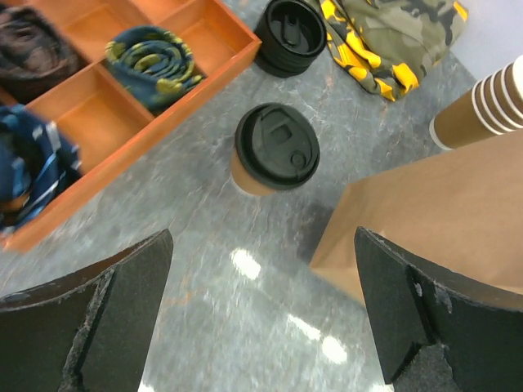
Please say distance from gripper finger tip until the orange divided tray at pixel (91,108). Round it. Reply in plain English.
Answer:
I'd put it at 31 centimetres.
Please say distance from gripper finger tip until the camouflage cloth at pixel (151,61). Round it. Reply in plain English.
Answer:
I'd put it at 28 centimetres.
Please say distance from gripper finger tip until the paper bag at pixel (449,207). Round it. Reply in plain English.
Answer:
I'd put it at 16 centimetres.
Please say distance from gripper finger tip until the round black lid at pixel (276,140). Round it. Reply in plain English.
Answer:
I'd put it at 17 centimetres.
